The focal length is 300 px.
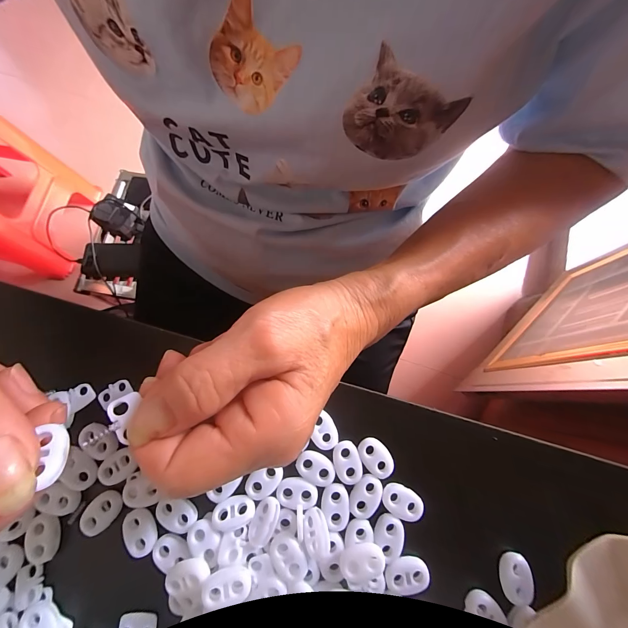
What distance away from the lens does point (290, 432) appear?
0.109 metres

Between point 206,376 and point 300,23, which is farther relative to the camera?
point 300,23

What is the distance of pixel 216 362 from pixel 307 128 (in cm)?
13.2

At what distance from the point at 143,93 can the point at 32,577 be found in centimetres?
27.3

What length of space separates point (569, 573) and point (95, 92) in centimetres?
188.6

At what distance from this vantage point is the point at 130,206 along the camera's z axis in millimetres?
650

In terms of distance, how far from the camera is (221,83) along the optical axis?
0.162 m

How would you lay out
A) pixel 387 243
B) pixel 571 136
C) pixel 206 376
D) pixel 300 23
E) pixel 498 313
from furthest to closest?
pixel 498 313 → pixel 387 243 → pixel 571 136 → pixel 300 23 → pixel 206 376

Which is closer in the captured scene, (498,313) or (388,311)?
(388,311)

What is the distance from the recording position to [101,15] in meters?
0.148

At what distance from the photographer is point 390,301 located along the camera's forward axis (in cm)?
15.2

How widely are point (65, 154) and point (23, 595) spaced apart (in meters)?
1.577

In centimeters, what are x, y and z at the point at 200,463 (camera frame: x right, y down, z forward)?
(-4.0, 5.2, 10.3)

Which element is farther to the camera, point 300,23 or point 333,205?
point 333,205

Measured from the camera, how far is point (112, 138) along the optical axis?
1.341 m

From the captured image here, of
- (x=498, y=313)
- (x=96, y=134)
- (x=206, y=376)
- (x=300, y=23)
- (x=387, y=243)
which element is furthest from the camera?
(x=96, y=134)

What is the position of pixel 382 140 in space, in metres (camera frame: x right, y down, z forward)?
(0.038, -0.096, 0.165)

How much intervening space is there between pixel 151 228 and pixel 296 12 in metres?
0.315

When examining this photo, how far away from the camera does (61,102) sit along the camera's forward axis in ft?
3.890

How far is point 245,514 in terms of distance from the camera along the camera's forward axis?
15.8 cm

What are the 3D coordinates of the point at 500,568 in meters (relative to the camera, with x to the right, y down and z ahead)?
(0.100, 0.137, 0.160)

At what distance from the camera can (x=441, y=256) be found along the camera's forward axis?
0.168 m

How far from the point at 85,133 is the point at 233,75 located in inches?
62.16
